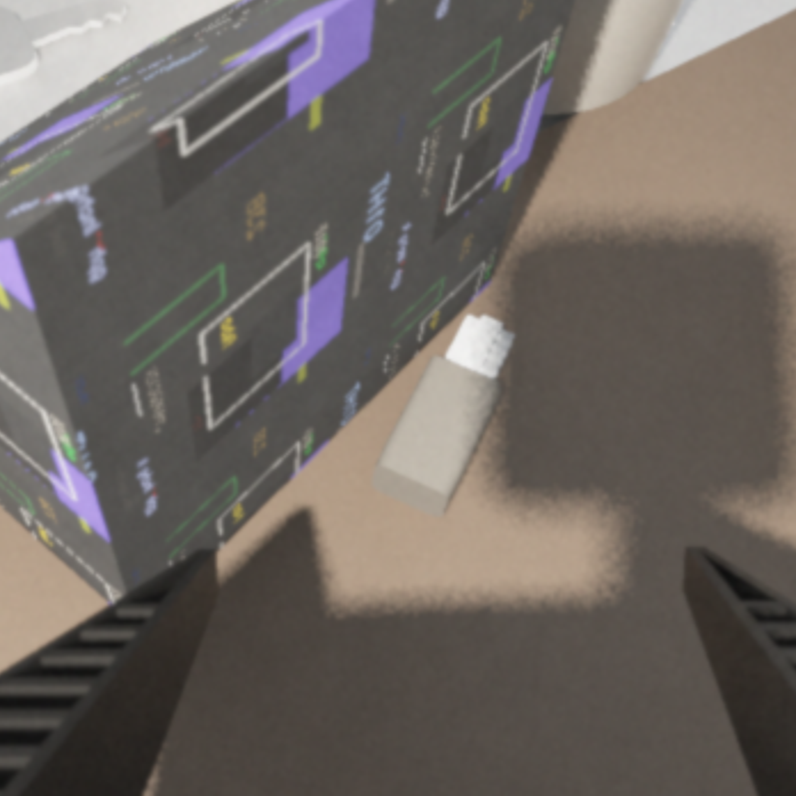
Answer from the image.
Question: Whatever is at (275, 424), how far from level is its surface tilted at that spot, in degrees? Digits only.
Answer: 90

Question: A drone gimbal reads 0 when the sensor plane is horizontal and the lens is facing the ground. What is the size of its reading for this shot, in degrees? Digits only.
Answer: 31

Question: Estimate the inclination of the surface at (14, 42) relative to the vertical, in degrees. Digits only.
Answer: 89

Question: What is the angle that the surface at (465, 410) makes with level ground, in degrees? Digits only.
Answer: 1

